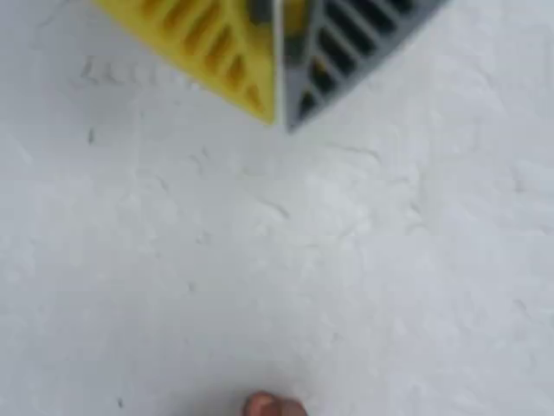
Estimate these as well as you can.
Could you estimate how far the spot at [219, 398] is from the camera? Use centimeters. approx. 14.6 centimeters
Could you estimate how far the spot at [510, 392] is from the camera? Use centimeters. approx. 15.4 centimeters
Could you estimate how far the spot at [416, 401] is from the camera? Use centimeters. approx. 15.0 centimeters
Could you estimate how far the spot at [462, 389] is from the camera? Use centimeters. approx. 15.3 centimeters
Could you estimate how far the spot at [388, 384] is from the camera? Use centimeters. approx. 15.2 centimeters
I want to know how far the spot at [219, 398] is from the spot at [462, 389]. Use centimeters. approx. 9.3 centimeters
